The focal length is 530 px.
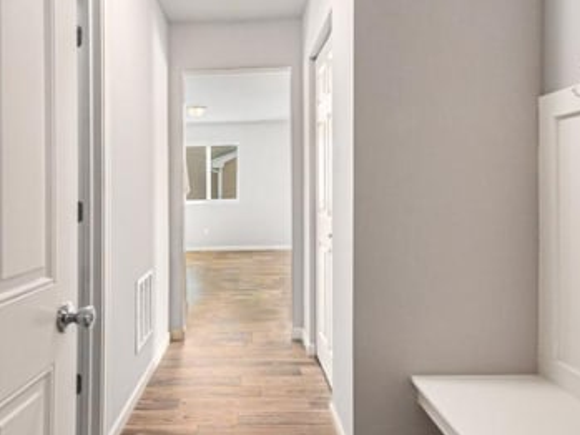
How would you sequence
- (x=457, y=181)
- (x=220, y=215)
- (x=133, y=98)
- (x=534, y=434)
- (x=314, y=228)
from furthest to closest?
(x=220, y=215) > (x=314, y=228) > (x=133, y=98) > (x=457, y=181) > (x=534, y=434)

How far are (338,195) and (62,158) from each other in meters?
1.52

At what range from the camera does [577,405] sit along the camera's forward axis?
5.92ft

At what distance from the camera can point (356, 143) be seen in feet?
6.59

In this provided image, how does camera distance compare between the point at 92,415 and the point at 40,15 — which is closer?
the point at 40,15

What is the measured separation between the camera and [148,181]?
10.2ft

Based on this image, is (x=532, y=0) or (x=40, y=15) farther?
(x=532, y=0)

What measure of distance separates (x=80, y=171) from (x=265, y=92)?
5095 mm

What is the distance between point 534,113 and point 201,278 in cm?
531

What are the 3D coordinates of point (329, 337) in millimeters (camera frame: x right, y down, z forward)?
(213, 678, 3016)

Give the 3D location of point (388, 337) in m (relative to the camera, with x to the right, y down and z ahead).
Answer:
(0.36, 0.45, 2.04)

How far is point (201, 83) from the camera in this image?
624 cm

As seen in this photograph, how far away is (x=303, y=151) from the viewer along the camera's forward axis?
379cm

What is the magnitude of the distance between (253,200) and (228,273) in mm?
2982

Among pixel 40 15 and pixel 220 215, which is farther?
pixel 220 215

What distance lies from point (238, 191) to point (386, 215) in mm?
8019

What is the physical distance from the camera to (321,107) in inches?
130

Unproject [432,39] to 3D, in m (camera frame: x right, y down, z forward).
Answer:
(0.53, -0.67, 2.02)

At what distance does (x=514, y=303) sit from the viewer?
2072 mm

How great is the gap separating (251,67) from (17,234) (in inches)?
122

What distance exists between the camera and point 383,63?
6.57 feet

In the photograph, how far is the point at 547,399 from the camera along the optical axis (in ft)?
6.11

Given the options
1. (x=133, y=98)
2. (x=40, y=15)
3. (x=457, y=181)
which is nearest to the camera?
(x=40, y=15)
